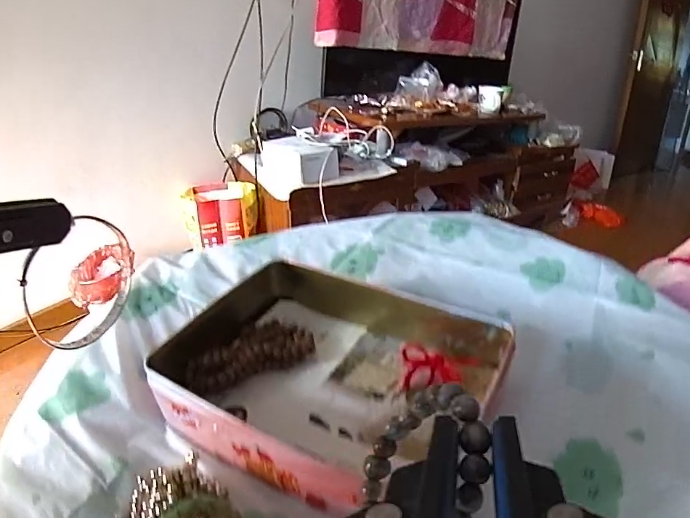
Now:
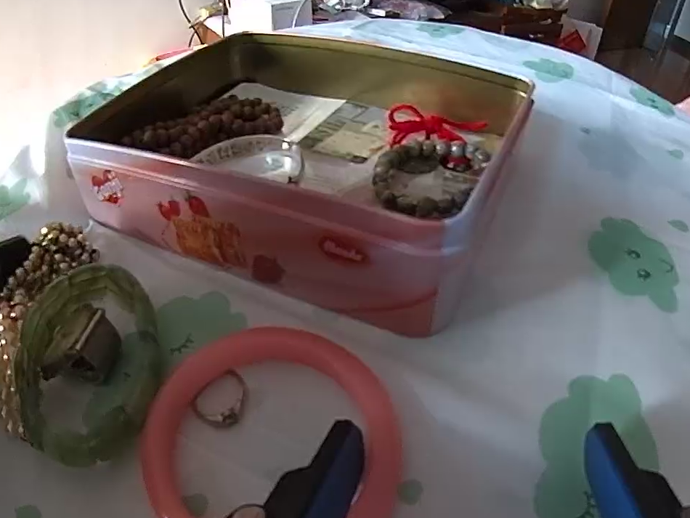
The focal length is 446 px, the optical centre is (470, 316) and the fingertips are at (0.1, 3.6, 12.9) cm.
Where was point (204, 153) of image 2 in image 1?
[255, 381]
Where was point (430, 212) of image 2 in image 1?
[431, 456]
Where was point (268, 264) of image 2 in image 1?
[317, 499]
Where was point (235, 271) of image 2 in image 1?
[293, 496]
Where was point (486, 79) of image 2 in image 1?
[477, 325]
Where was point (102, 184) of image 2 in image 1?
[181, 412]
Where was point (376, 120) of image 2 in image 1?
[392, 352]
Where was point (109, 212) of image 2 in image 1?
[188, 430]
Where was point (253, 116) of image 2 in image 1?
[293, 346]
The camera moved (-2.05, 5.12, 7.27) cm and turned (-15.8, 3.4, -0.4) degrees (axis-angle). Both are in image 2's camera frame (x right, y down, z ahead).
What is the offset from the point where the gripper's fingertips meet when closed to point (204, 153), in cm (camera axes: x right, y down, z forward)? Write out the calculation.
In image 1: (255, 381)
Lens distortion: too large to triangulate
Depth: about 18.4 cm
Right of the camera: about -13.4 cm
Down from the camera: about -8.2 cm
Offset = (right, down, depth) - fingertips = (-13.4, -8.2, 18.4) - (0.1, 3.6, 12.9) = (-13.5, -11.8, 5.5) cm
Between the fingers? no
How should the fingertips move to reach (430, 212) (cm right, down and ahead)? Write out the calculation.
In image 1: (431, 456)
Lens distortion: small
Without the rotation = (431, 456) rotated by (15.8, -3.4, 0.4) degrees = (406, 329)
Disparity in y = 329 - 212 = 117 px
Pixels from centre = 329 - 316 = 13 px
Depth = (focal length * move down - pixels from centre * move ahead) / disparity = (446 * 5.12 - 13 * 7.27) / 117 = (2283.52 - 94.51) / 117 = 2189.01 / 117 = 18.7 cm
Right of the camera = (x - centre x) * depth / focal length = (430 - 470) * 18.7 / 446 = -1.7 cm
Down from the camera = (y - centre y) * depth / focal length = (212 - 316) * 18.7 / 446 = -4.4 cm
Offset = (right, down, depth) - fingertips = (-1.7, -4.4, 18.7) - (0.1, 3.6, 12.9) = (-1.8, -8.0, 5.8) cm
Between the fingers? no
